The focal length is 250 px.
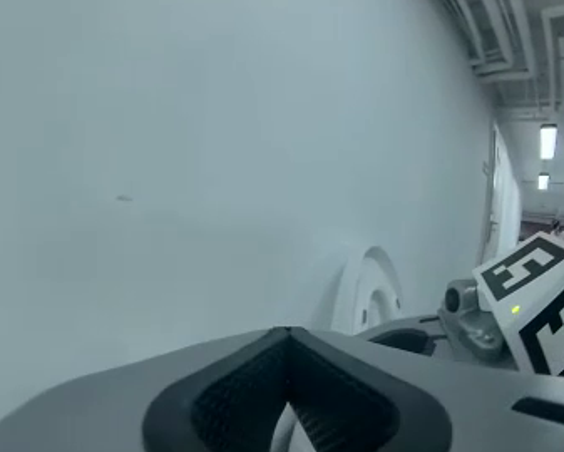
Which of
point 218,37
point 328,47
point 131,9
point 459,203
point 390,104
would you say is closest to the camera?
point 131,9

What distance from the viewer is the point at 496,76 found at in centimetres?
147.1

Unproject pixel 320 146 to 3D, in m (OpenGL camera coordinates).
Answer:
(0.106, 0.218, -0.667)

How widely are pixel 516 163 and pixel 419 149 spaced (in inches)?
150.14

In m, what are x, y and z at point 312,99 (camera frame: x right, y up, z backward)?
(0.081, 0.340, -0.626)

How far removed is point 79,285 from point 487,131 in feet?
9.555

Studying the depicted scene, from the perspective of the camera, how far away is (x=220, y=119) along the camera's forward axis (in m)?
0.496

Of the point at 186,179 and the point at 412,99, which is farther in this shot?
the point at 412,99

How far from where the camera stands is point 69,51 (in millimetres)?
303

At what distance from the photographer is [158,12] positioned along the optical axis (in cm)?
37.2

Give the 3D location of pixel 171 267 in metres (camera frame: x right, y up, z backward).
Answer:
(-0.221, -0.085, -0.487)

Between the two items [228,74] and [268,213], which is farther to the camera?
[268,213]

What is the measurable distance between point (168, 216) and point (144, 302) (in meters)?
0.178

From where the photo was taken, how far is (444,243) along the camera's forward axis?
1.365 metres

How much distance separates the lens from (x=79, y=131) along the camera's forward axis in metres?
0.348

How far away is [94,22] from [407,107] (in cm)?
108.1

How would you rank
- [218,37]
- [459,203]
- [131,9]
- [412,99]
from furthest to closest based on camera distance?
1. [459,203]
2. [412,99]
3. [218,37]
4. [131,9]

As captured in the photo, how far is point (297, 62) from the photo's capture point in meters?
0.580

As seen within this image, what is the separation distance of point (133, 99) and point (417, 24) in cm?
134.3

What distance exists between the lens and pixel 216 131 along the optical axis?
496mm

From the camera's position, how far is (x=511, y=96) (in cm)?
186.8

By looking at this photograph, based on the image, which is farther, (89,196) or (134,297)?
(134,297)

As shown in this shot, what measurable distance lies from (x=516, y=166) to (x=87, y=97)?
5.043 meters
